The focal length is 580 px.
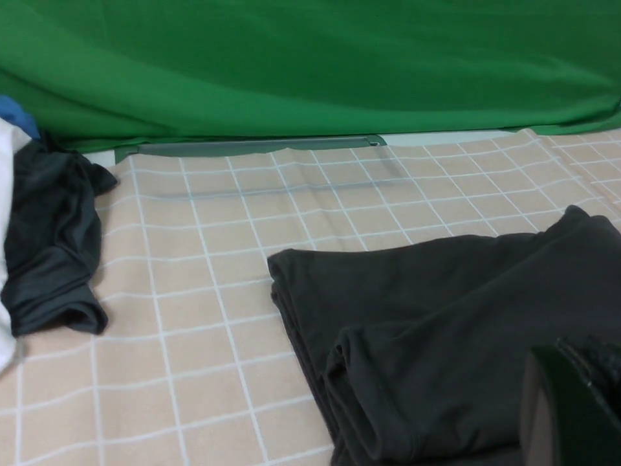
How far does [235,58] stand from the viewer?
60.5 centimetres

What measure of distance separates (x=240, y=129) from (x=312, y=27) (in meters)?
0.131

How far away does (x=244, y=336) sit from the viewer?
1.444 ft

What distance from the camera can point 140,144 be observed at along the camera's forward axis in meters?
0.619

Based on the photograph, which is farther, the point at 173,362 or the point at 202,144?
the point at 202,144

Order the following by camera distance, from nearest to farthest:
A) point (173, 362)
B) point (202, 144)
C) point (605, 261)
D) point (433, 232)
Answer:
point (173, 362) < point (605, 261) < point (433, 232) < point (202, 144)

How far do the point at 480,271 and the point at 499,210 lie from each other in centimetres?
11.6

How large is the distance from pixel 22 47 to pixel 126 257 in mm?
221

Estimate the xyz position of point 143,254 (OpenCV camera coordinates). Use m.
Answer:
(-0.137, 0.017, 0.492)

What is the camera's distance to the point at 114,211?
529 millimetres

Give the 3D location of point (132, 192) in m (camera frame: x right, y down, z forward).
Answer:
(-0.162, -0.037, 0.552)

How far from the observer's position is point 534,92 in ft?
2.386

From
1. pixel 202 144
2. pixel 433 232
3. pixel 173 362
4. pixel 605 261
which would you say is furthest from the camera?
pixel 202 144

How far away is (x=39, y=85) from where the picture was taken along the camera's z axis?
1.852 feet

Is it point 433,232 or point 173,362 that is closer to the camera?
point 173,362

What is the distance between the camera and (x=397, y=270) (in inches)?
19.40

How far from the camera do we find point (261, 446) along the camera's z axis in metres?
0.373

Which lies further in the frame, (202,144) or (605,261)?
(202,144)

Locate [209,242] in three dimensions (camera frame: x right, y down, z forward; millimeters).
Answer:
(-87, 8, 515)

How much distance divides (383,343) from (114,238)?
9.81 inches

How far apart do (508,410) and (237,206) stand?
12.03 inches

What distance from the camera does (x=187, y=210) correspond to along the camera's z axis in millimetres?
545

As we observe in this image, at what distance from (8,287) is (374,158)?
1.230ft
